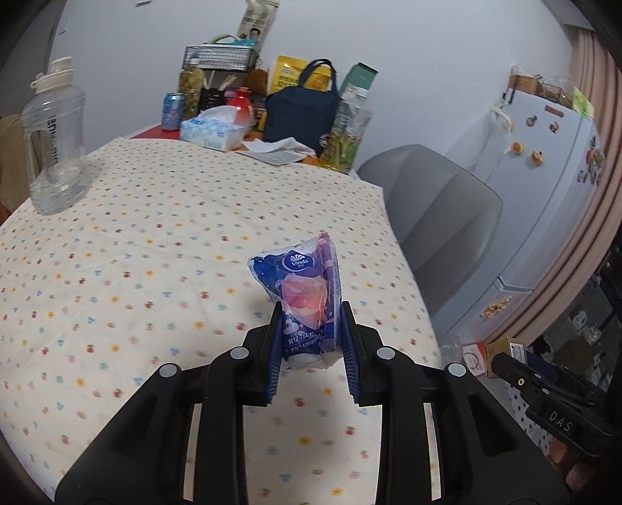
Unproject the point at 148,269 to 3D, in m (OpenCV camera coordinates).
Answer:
(-0.166, 0.021, 0.203)

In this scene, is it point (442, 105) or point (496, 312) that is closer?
point (442, 105)

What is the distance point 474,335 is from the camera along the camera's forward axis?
1044 millimetres

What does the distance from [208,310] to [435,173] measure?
2.341 feet

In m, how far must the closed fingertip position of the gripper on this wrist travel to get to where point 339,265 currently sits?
0.177

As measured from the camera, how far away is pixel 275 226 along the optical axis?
32.6 centimetres

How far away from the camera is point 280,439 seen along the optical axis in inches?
5.08

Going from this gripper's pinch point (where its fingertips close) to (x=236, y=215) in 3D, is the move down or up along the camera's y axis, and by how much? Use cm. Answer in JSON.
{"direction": "up", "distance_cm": 8.1}

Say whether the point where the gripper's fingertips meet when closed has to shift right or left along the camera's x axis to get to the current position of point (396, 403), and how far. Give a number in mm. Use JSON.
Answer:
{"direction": "right", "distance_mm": 23}

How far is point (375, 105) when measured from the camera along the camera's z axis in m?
0.849

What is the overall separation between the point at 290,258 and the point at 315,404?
4.77 inches

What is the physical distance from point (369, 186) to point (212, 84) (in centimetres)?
65.8

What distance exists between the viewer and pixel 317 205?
0.411m

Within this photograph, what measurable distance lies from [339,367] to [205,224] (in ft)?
0.751

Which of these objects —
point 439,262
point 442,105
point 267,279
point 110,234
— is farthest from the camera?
point 442,105

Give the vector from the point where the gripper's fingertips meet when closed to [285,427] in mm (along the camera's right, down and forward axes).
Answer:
(-18, 95, 7)

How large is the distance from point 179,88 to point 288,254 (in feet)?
2.583

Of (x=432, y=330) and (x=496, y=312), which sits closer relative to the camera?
(x=432, y=330)

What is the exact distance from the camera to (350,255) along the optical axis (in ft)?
1.070

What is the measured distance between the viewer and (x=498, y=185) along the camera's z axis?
2.744 feet

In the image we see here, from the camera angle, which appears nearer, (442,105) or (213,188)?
(213,188)

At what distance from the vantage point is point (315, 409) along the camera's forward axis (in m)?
0.155

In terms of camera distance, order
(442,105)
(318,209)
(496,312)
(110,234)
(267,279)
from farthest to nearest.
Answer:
(496,312), (442,105), (318,209), (110,234), (267,279)

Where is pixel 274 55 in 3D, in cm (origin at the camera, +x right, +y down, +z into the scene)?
(-14.4, -76.0, 70.3)

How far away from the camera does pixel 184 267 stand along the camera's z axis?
0.222 m

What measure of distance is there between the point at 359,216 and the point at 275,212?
0.161m

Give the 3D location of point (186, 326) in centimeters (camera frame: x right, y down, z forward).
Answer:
(-10.5, 6.6, 17.5)
